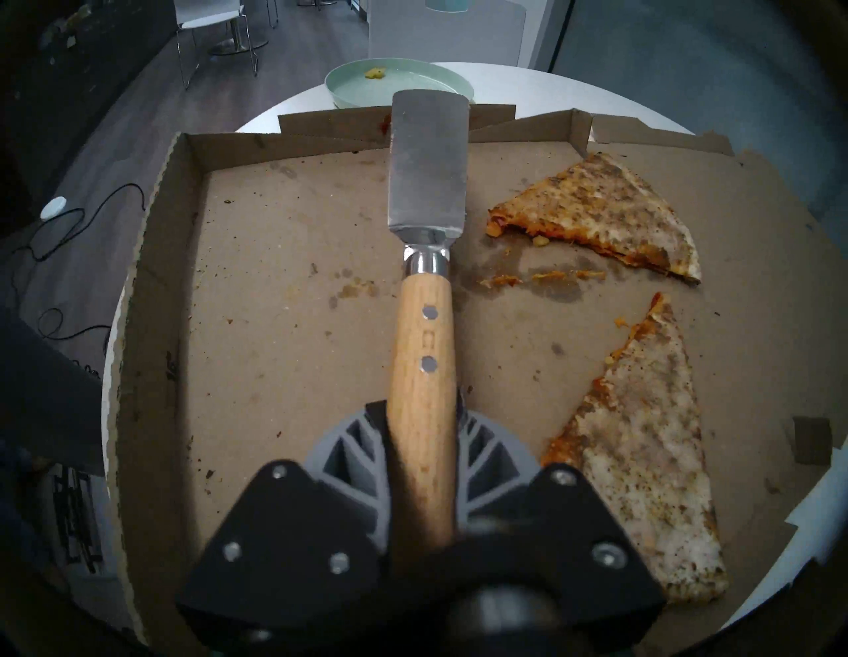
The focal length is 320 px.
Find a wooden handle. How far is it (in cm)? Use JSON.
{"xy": [422, 393], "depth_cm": 9.9}
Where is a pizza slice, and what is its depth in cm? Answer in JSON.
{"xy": [631, 436], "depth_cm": 16.4}
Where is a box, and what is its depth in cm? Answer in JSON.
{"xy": [254, 336], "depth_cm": 19.1}
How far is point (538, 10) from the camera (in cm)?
83.9
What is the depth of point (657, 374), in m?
0.190
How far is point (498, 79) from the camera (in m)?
0.466
